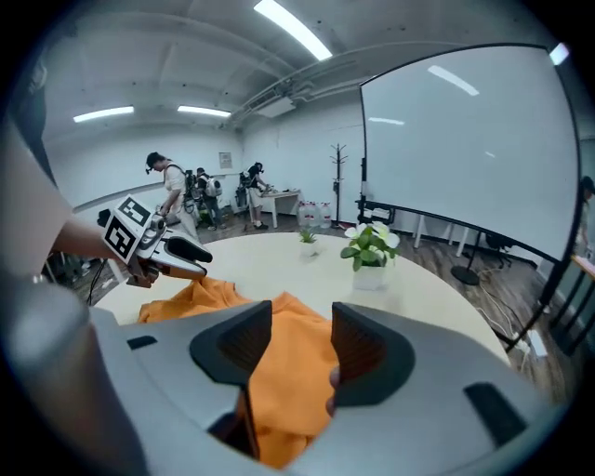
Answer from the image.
How far would I have to move to get from pixel column 280, row 274 to pixel column 208, row 174 in a straight line (m)?
Answer: 4.95 m
Where along the depth axis is pixel column 294, row 355, counting from the camera (m)?
Answer: 0.15 m
Depth-wise, which is further back, pixel column 431, row 241 or pixel column 247, row 216?
Answer: pixel column 247, row 216
Compared with pixel column 280, row 274, is pixel column 235, row 192 closer to the camera? (yes/no)
Answer: no
Please determine how far apart pixel column 431, row 241 and pixel column 294, row 355 are. [m]
Answer: 3.10 m
Give me the depth of pixel column 208, row 174. [m]
Answer: 3.78 m
